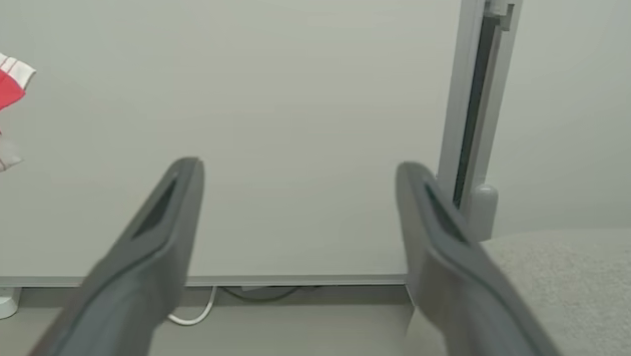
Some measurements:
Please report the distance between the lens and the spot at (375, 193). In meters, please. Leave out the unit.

0.721

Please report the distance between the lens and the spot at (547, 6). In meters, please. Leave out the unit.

0.602

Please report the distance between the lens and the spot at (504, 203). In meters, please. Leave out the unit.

0.741

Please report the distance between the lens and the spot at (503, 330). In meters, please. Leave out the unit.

0.068

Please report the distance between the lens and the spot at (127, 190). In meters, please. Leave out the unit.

0.701

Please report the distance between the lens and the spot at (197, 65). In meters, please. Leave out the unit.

0.620

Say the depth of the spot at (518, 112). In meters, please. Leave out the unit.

0.671

